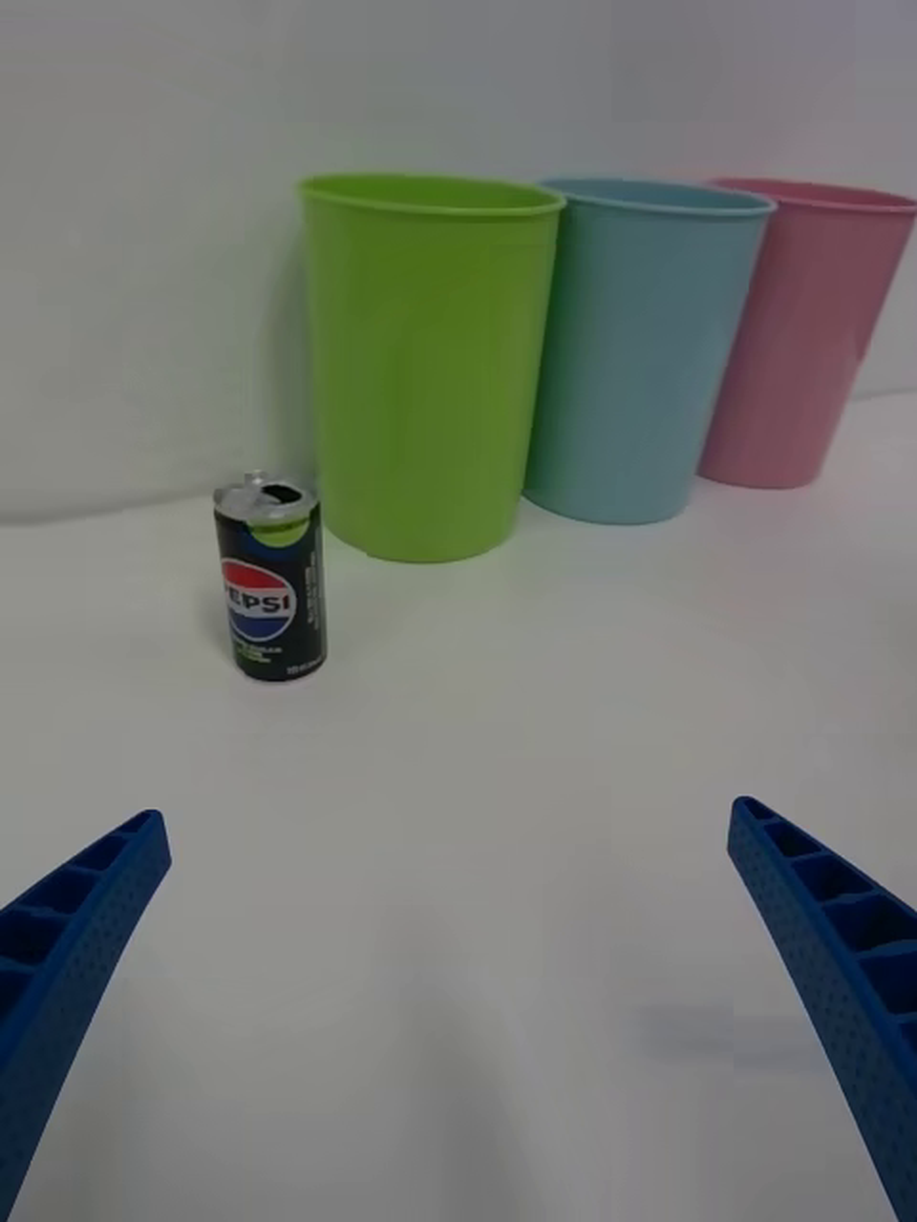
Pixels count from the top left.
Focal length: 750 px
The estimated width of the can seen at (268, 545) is 4.8 cm.
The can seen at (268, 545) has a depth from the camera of 35.5 cm.
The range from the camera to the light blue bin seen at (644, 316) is 48.9 cm.
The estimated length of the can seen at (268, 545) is 10.8 cm.
